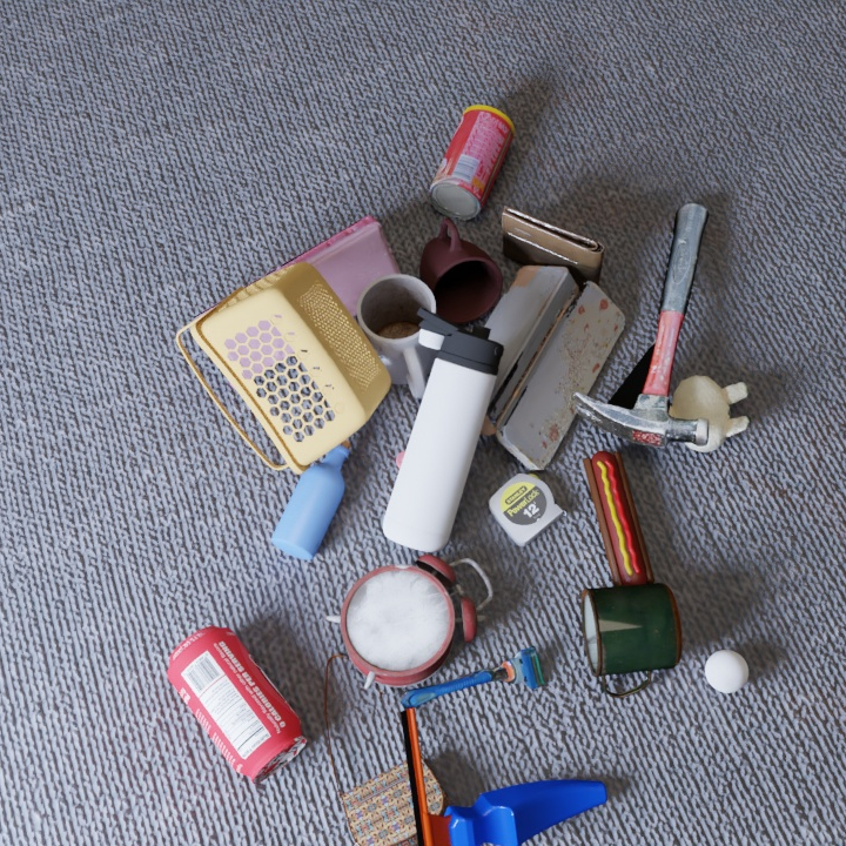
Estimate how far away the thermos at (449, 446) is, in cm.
108.8
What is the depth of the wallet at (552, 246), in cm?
120.1
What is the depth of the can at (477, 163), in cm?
127.2
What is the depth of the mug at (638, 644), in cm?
103.5
